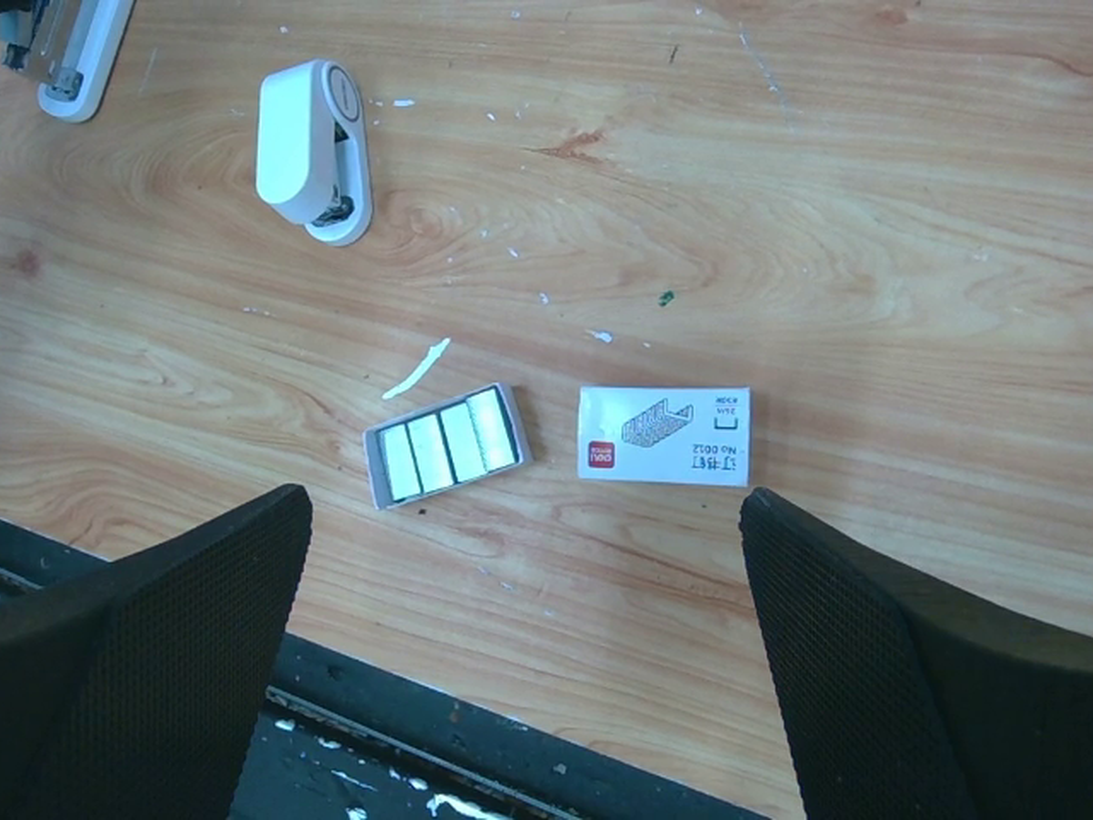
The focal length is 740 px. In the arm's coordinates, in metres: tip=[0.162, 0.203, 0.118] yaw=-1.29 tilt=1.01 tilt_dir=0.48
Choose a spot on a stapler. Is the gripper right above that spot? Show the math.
Stapler: pixel (315, 183)
Going straight down, the gripper lands at: (630, 498)
Offset right in the image ≈ -0.101 m
Offset up in the image ≈ 0.108 m
Image right, in the arm's axes = (cos(yaw), sin(yaw)) = (cos(-1.29), sin(-1.29)) = (0.277, -0.961)
Image up, in the arm's axes = (-sin(yaw), cos(yaw)) = (0.961, 0.277)
Move = offset right * image right + offset up * image up = -0.101 * (0.277, -0.961) + 0.108 * (0.961, 0.277) = (0.076, 0.127) m
New position = tip + move = (0.162, 0.203) + (0.076, 0.127) = (0.238, 0.330) m
Length of the move = sqrt(0.076^2 + 0.127^2) = 0.148 m
Lined up (within 0.02 m)? 0.148 >= 0.02, so no
